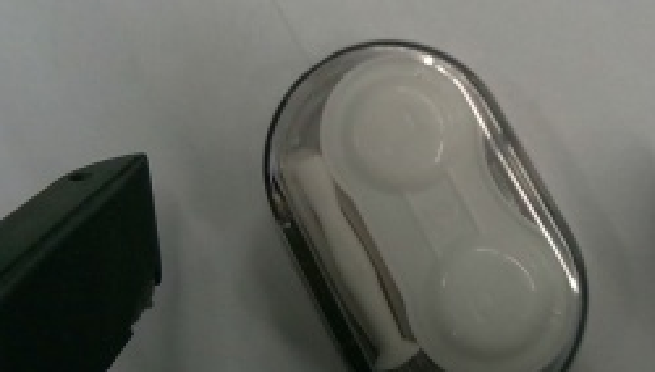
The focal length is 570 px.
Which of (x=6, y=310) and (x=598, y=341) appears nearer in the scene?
(x=6, y=310)

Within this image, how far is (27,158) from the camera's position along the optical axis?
123mm

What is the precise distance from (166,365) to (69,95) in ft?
0.191

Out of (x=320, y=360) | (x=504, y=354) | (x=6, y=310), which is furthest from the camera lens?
(x=320, y=360)

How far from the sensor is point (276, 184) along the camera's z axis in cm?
9.9

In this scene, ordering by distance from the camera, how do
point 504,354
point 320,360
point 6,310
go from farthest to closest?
point 320,360 > point 504,354 > point 6,310

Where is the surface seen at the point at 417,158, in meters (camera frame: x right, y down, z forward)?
(0.015, -0.005, 0.092)

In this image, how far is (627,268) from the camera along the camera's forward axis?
0.102 meters

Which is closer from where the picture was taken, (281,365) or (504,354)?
(504,354)

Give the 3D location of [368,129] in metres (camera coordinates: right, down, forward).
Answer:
(0.007, -0.009, 0.094)

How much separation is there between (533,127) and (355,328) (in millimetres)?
51

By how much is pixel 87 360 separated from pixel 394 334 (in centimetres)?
4.4

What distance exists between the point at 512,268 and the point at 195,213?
0.062 m

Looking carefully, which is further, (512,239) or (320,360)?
(320,360)

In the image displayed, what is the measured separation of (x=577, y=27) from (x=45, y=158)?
11.1cm

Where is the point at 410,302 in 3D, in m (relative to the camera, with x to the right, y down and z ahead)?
(0.013, 0.018, 0.091)

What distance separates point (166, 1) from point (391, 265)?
73mm

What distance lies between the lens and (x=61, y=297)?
70 millimetres

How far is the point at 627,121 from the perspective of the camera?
103mm

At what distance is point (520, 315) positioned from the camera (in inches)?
3.45

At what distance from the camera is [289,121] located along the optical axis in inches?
3.80

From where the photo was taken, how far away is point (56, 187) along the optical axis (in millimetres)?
82

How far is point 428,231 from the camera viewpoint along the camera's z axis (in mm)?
91
